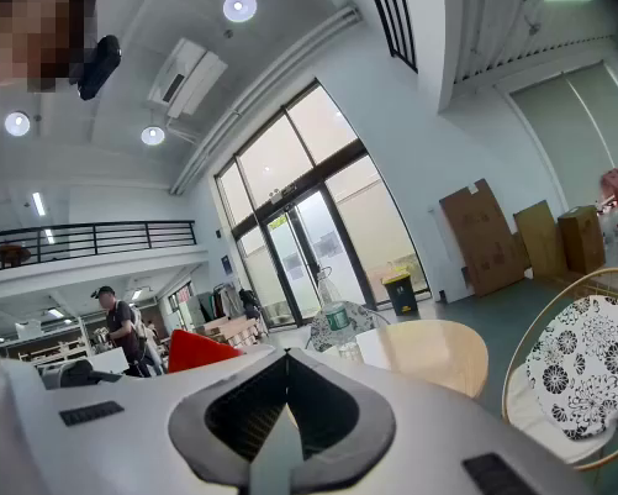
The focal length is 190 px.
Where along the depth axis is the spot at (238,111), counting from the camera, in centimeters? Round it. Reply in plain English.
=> The spot at (238,111) is at a depth of 324cm.
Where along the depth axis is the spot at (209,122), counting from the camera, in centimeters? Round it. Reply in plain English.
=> The spot at (209,122) is at a depth of 378cm.
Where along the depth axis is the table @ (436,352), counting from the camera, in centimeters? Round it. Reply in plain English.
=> The table @ (436,352) is at a depth of 40cm.
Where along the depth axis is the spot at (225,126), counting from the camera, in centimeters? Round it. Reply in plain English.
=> The spot at (225,126) is at a depth of 345cm.
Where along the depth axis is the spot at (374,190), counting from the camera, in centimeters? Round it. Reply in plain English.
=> The spot at (374,190) is at a depth of 284cm.
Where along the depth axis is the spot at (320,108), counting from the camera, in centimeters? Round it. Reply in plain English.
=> The spot at (320,108) is at a depth of 310cm.
